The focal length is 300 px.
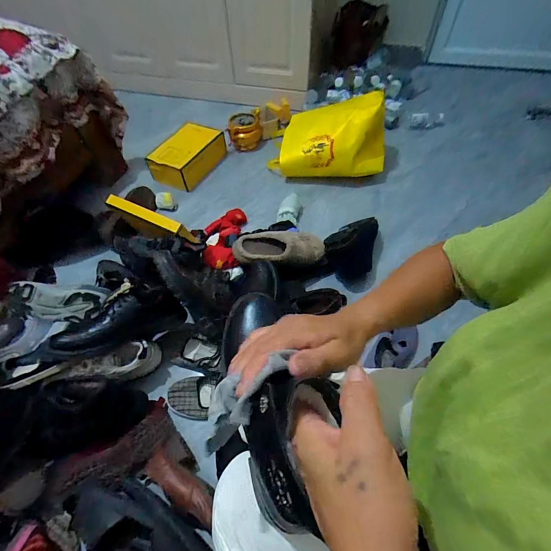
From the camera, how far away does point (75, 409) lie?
0.582 meters

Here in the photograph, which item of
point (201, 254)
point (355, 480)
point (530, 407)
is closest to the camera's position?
point (355, 480)

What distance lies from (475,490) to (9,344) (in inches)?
36.08

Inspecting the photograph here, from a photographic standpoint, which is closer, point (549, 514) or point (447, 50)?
point (549, 514)

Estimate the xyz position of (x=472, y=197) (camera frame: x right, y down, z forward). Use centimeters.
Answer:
(72.6, -29.0, 111.2)

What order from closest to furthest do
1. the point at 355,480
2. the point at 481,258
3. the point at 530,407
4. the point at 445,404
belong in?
the point at 355,480, the point at 530,407, the point at 445,404, the point at 481,258

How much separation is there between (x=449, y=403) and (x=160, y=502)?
0.568m

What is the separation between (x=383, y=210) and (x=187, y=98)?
4.221ft

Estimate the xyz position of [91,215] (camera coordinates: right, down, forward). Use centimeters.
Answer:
(-63.1, -20.6, 103.3)

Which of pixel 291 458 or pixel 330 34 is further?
pixel 330 34

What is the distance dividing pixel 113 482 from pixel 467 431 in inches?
26.32

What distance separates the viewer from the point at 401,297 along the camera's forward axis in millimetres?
339

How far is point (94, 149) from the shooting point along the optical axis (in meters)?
1.115

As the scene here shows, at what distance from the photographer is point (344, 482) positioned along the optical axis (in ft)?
0.529

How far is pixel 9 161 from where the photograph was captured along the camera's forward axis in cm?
84.0

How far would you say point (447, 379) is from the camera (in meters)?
0.281

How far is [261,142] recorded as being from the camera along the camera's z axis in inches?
50.05

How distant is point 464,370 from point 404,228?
34.17 inches

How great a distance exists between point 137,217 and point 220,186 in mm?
348

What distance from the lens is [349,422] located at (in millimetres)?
179

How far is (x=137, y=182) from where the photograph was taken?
131.0cm

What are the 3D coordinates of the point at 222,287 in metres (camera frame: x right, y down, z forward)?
(-0.134, 0.030, 0.761)

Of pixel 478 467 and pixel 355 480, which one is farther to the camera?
pixel 478 467
